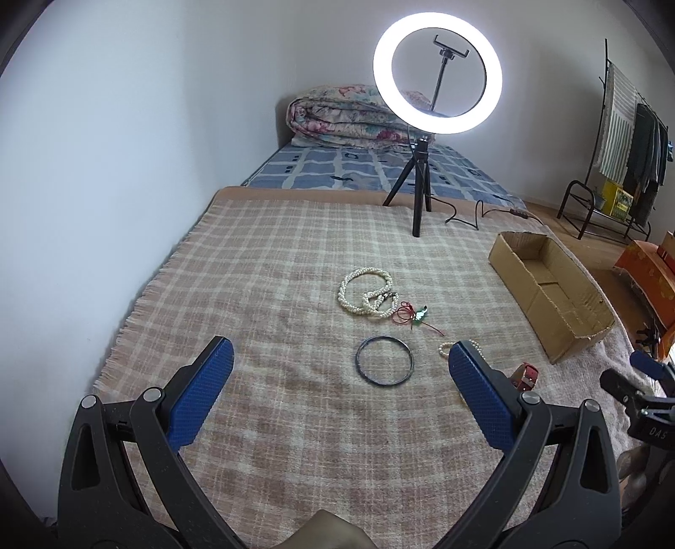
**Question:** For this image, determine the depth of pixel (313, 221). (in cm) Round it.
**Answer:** I'd say 54 cm.

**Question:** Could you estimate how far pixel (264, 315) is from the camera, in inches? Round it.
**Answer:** Depth: 13 in.

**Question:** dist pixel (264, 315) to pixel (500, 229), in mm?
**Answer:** Estimated: 583 mm.

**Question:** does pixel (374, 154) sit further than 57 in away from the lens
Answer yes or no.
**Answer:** No.

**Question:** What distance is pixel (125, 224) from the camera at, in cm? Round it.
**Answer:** The depth is 30 cm.

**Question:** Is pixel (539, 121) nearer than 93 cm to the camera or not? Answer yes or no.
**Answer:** No.

